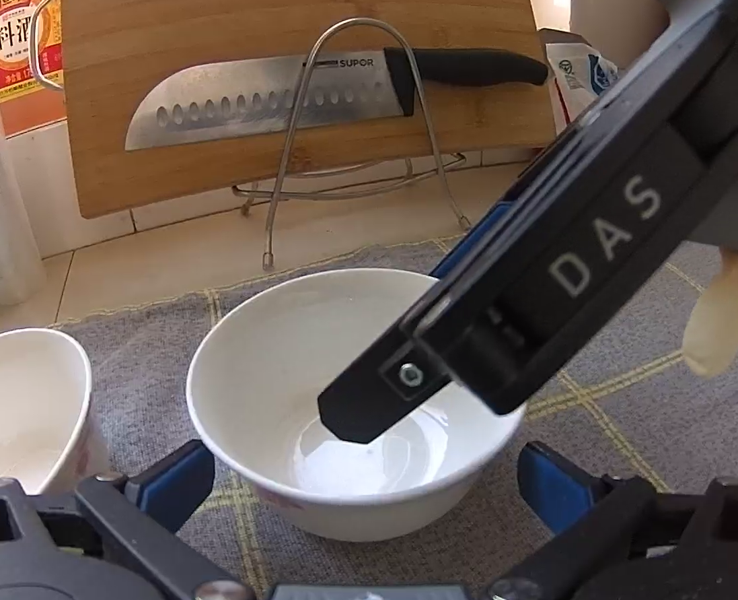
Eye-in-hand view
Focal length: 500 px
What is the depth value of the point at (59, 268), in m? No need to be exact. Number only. 0.34
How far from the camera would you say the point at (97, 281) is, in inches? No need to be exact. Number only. 12
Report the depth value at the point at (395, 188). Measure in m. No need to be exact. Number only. 0.42
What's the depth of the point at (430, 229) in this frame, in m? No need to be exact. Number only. 0.35
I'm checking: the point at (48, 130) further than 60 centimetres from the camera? No.
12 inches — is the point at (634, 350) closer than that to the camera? Yes.
